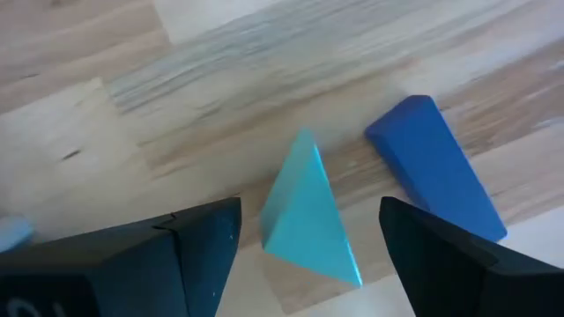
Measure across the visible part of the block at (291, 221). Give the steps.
Real size ≈ 2.8 cm
Edge pixels: (262, 231), (336, 206)
Apparent size = √((336 − 262)² + (231 − 206)²) = 78 px
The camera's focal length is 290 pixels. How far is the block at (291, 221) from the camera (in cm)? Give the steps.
Distance = focal length × real size / apparent size = 290 × 2.8 / 78 = 10.4 cm
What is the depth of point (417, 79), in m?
0.122
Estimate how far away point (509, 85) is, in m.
0.128
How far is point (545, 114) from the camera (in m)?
0.134
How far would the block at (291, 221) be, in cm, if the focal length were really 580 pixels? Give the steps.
Distance = focal length × real size / apparent size = 580 × 2.8 / 78 = 20.8 cm
